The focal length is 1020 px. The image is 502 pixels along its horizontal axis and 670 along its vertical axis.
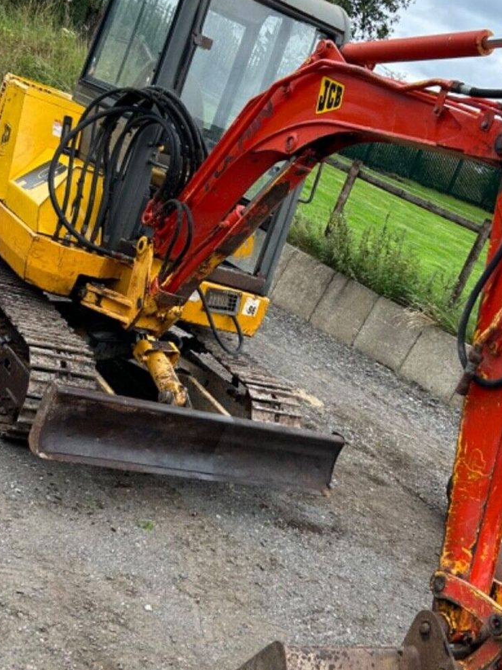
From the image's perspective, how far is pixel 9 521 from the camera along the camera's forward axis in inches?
168

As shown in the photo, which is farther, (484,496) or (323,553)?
(323,553)

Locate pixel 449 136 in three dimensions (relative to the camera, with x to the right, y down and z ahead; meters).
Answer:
(0.71, -0.71, 3.61)

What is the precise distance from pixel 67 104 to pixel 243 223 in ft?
6.16

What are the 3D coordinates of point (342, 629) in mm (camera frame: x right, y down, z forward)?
(397, 1268, 4400)

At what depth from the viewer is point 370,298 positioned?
32.6 ft

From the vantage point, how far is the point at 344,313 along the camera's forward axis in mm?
10074

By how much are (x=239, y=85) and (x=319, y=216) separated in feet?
26.2

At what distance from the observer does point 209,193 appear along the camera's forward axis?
4.89 m

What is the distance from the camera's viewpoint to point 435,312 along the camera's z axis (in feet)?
31.4

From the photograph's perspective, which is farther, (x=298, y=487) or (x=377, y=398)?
(x=377, y=398)

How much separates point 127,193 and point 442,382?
4.76m

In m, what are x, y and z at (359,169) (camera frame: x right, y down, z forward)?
(1.23, -1.87, 11.49)

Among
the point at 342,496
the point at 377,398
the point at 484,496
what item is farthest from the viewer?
the point at 377,398

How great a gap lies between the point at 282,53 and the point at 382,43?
5.94 ft

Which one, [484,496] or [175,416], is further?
[175,416]

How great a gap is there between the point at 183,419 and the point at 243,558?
0.70 meters

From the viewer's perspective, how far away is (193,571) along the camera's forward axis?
4.43 meters

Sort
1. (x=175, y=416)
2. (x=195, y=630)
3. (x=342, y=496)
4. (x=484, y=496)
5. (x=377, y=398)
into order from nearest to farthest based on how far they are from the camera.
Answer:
1. (x=484, y=496)
2. (x=195, y=630)
3. (x=175, y=416)
4. (x=342, y=496)
5. (x=377, y=398)

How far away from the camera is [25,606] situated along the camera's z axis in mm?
3680

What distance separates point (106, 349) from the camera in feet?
19.4

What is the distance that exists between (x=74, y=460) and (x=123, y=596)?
30.0 inches

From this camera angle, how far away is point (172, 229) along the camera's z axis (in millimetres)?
5116
